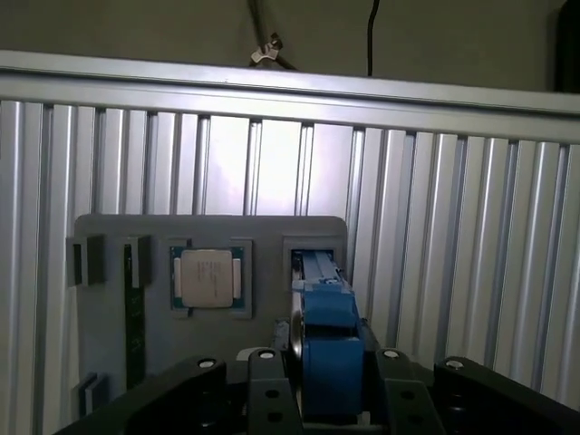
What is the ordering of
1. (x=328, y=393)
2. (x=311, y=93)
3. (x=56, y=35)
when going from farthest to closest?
(x=56, y=35)
(x=311, y=93)
(x=328, y=393)

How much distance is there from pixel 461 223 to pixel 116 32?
3.720ft

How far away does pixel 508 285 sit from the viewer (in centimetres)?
27.5

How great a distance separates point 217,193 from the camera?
26.7cm

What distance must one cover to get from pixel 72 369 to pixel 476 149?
0.35m

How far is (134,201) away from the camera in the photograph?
0.27 metres

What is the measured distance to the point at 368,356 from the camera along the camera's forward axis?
125mm

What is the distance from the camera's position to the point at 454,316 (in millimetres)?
276

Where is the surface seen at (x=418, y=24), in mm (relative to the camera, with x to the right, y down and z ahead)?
(377, -585, 1047)

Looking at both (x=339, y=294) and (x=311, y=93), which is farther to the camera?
(x=311, y=93)

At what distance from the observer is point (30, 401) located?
28.0 cm

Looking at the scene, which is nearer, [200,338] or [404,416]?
[404,416]

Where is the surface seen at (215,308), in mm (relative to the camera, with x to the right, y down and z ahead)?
(-55, 63, 263)

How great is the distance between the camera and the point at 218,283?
249mm

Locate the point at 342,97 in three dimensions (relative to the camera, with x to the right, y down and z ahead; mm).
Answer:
(38, -93, 265)

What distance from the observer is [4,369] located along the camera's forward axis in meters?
0.28

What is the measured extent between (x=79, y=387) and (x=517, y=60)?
1.29m

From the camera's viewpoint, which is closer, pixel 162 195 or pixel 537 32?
pixel 162 195

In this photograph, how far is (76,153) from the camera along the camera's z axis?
26.7cm

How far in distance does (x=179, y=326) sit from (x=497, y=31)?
123.4cm

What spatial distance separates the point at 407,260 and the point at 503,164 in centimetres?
10.3

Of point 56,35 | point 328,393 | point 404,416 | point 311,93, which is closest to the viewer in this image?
point 404,416

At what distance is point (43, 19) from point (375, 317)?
127.8 centimetres
